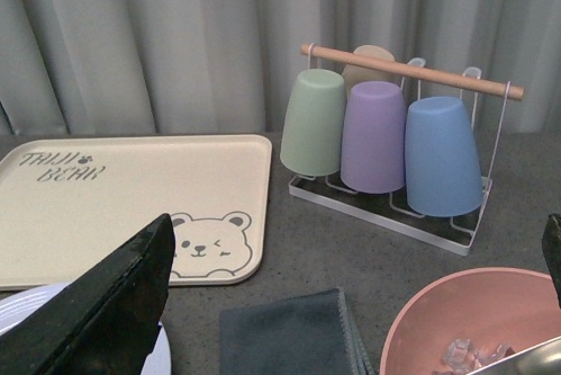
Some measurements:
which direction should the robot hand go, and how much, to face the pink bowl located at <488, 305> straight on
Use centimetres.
Jog 12.8 cm to the right and 22.7 cm down.
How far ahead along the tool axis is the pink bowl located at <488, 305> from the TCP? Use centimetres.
Still 15.5 cm.
